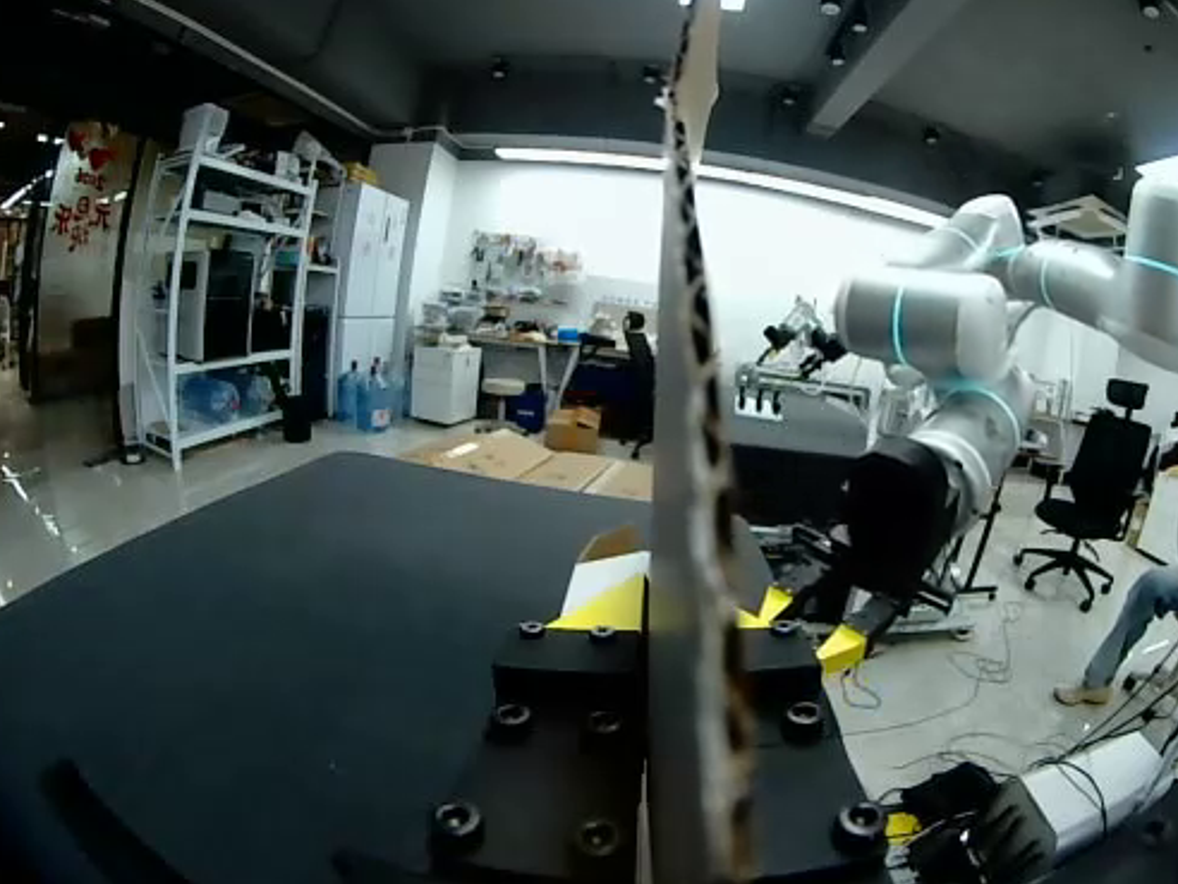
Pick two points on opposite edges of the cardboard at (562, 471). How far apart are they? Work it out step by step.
Physical span ≈ 23.0 cm
Opposite edges: (527, 471), (602, 471)
Span in the image = 602 − 527 = 75 px
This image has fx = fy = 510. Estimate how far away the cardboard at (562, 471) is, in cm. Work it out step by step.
Depth = focal length × physical span ÷ span in the image = 510 × 23.0 ÷ 75 = 156.4 cm
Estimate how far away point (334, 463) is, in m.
0.663
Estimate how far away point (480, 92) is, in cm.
427.7
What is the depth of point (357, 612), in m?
0.345
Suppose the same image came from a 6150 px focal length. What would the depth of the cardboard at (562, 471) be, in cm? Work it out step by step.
Depth = focal length × physical span ÷ span in the image = 6150 × 23.0 ÷ 75 = 1886.0 cm
